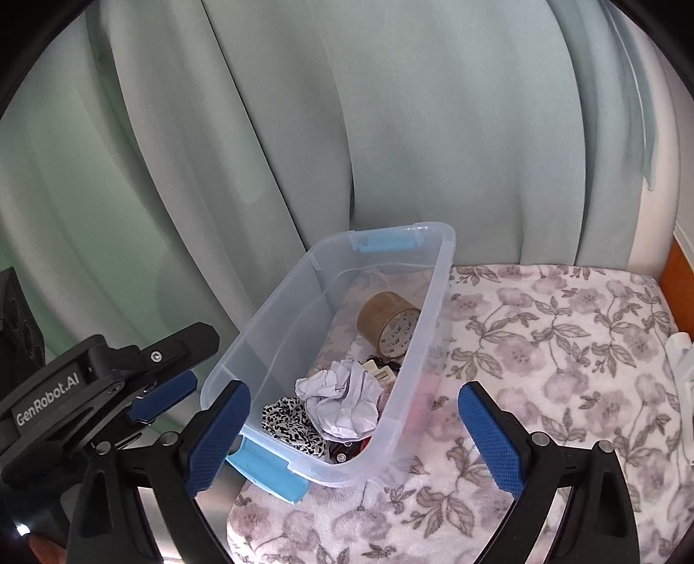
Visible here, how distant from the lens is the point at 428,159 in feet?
1.016

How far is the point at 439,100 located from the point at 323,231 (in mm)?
302

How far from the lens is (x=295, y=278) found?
0.372m

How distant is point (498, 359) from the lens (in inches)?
12.82

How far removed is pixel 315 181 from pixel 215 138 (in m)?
0.185

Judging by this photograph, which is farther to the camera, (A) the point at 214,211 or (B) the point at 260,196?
(B) the point at 260,196

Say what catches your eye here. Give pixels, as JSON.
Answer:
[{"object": "clear container", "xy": [433, 303]}, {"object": "tape roll", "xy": [385, 324]}, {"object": "crumpled paper", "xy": [343, 401]}]

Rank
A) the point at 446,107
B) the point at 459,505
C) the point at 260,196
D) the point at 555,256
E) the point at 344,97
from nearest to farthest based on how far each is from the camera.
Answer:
the point at 459,505
the point at 446,107
the point at 344,97
the point at 555,256
the point at 260,196

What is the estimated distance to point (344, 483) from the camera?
5.75 inches

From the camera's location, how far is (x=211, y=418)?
78 mm

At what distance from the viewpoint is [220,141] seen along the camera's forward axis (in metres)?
0.318

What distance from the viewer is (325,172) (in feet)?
1.249

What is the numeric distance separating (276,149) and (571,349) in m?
0.548

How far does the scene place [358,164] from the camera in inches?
14.00

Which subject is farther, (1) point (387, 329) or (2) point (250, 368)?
(1) point (387, 329)

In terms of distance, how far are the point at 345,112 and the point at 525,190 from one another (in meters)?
0.264

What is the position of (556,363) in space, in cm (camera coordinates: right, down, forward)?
(27.8, 8.0, 27.5)

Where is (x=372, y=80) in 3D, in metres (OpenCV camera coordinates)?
(0.026, -0.283, 0.245)
